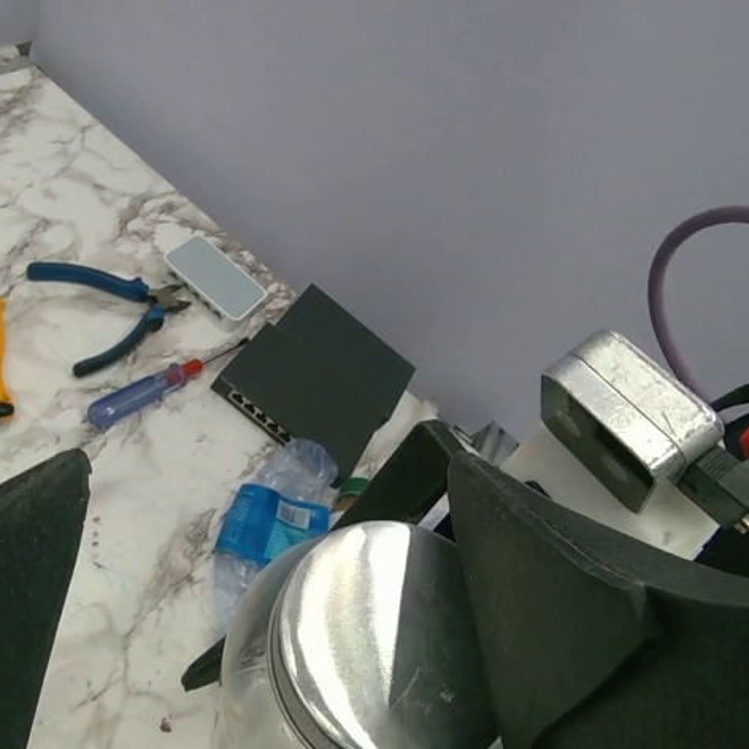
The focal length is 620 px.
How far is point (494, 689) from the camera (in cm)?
11.5
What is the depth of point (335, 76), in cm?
62.7
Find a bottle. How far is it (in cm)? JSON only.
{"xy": [278, 511], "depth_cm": 52.4}
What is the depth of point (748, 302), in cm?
57.0
